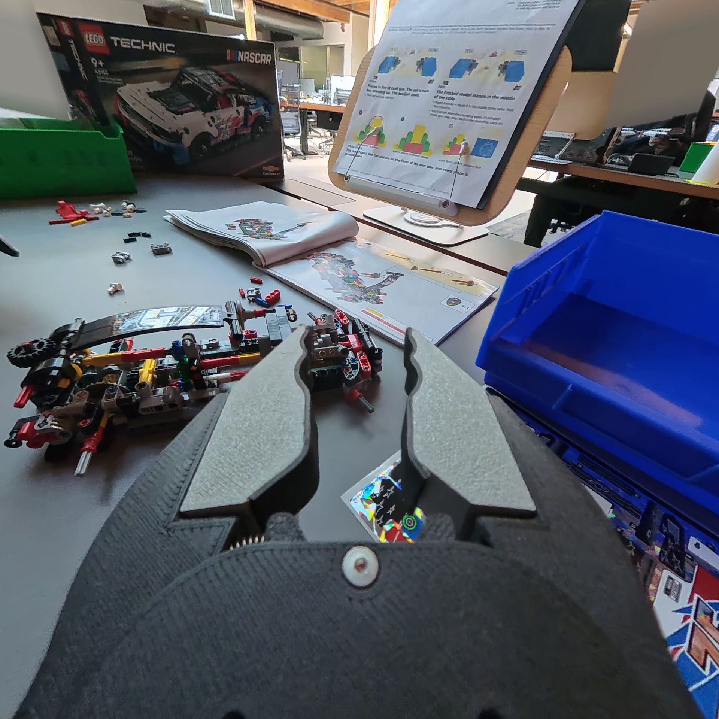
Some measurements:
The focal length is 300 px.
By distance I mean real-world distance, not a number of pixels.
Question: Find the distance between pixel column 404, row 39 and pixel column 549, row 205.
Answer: approximately 1694 mm

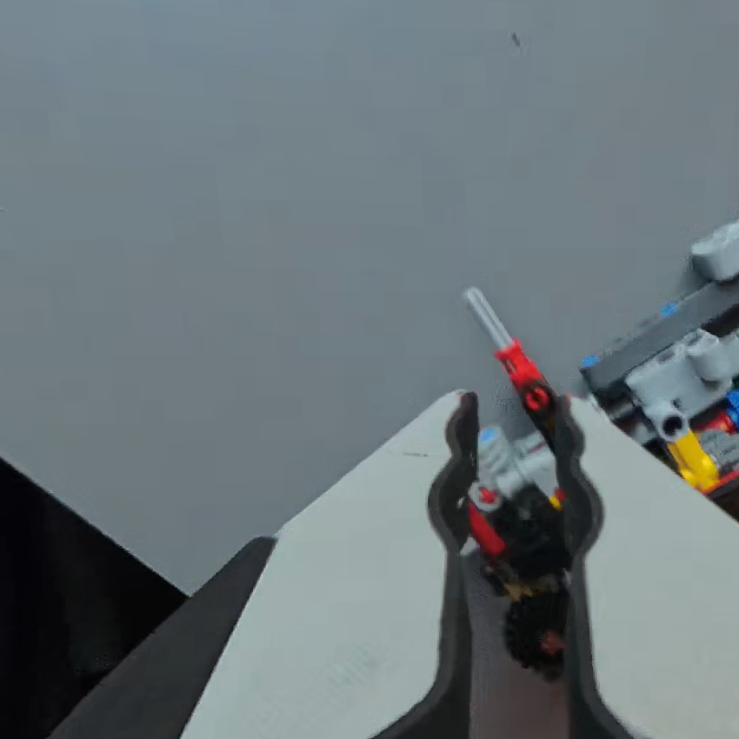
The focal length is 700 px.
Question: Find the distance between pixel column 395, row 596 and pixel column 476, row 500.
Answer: approximately 85 mm

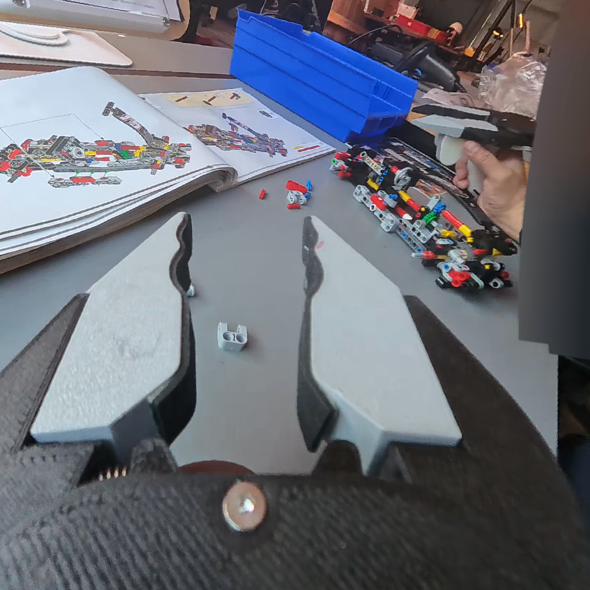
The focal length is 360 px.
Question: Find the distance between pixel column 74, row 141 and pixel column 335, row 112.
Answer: approximately 412 mm

